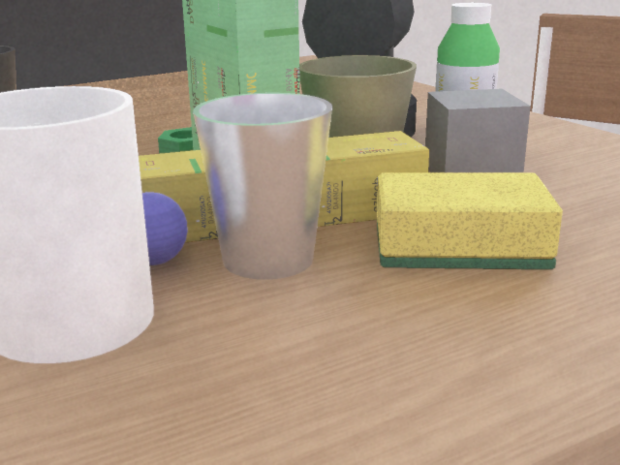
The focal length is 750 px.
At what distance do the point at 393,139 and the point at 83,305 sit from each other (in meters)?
0.239

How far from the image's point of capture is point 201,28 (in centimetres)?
49.8

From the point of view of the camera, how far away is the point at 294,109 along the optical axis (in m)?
0.412

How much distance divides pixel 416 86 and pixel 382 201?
1.489 feet

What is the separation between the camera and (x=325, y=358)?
0.323 m

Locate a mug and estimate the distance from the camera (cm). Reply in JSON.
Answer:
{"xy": [52, 219], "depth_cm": 29.7}

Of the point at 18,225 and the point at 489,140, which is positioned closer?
the point at 18,225

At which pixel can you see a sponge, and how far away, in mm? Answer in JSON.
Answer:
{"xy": [466, 221], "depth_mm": 393}

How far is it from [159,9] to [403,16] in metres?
0.511

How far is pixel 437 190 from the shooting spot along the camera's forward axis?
0.415m

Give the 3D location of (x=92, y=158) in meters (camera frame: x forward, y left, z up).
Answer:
(0.298, 0.087, 0.030)

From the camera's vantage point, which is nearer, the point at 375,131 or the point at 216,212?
the point at 216,212

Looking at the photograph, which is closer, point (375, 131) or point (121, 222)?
point (121, 222)

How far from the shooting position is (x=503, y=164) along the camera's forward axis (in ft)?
1.706

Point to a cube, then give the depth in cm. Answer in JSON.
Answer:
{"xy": [477, 132], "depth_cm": 50.9}

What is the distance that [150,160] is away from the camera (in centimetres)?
44.7

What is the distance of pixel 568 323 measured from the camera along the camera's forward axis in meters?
0.351

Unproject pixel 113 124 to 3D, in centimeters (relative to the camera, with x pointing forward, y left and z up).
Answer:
(30.3, 8.0, 4.4)

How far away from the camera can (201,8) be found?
490mm

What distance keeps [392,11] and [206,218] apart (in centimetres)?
23.6
